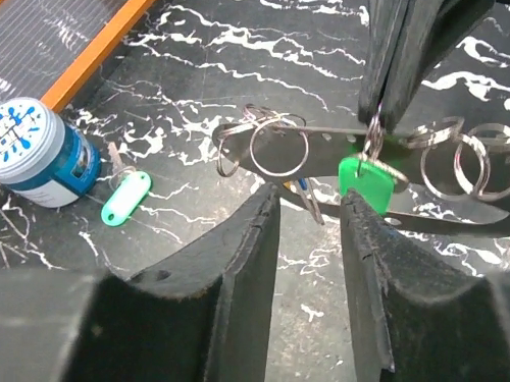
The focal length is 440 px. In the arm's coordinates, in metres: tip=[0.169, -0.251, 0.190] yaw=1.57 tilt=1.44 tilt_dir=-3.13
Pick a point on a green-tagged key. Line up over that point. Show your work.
Green-tagged key: at (369, 180)
Spot straight below the gripper: (338, 305)
Offset right in the picture ≈ 0.020 m
Offset up in the picture ≈ 0.004 m
Picture right, in the arm's axes = (cos(yaw), sin(yaw)) = (cos(1.57), sin(1.57)) = (0.001, 1.000)
Picture up, in the arm's axes = (-sin(yaw), cos(yaw)) = (-1.000, 0.001)
Move = offset right · picture right + offset up · picture up = 0.020 · (0.001, 1.000) + 0.004 · (-1.000, 0.001) = (-0.004, 0.020) m
Goal = tip + move = (0.169, -0.251) + (-0.004, 0.020) = (0.165, -0.231) m
Distance to move = √((-0.004)² + 0.020²) = 0.02040 m
Lined up before moving (within 0.02 m)? 0.02040 ≥ 0.02, so no
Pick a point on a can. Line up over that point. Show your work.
Can: at (30, 152)
Spot straight below the gripper: (338, 305)
Offset right in the picture ≈ -0.211 m
Offset up in the picture ≈ 0.094 m
Picture right, in the arm's axes = (cos(yaw), sin(yaw)) = (cos(1.57), sin(1.57)) = (0.001, 1.000)
Picture up, in the arm's axes = (-sin(yaw), cos(yaw)) = (-1.000, 0.001)
Move = offset right · picture right + offset up · picture up = -0.211 · (0.001, 1.000) + 0.094 · (-1.000, 0.001) = (-0.094, -0.211) m
Goal = tip + move = (0.169, -0.251) + (-0.094, -0.211) = (0.075, -0.462) m
Distance to move = √((-0.094)² + (-0.211)²) = 0.231 m
Lined up before moving (within 0.02 m)? 0.231 ≥ 0.02, so no
